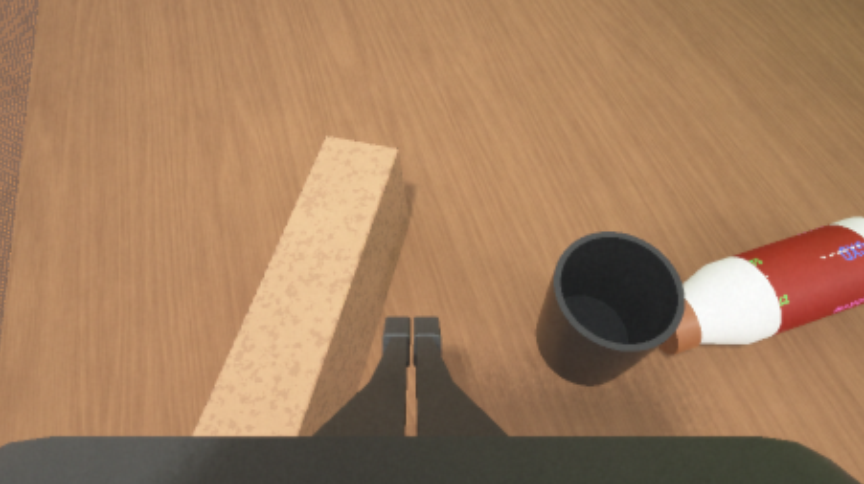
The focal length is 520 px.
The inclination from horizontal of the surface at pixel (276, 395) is 0°.
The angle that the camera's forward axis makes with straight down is 27°.
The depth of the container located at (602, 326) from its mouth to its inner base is 0.068 m.
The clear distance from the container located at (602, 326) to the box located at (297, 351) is 0.085 m.
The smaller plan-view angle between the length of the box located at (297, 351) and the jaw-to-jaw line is 75°.
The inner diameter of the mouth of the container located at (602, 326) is 0.049 m.
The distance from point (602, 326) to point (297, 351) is 0.166 m.
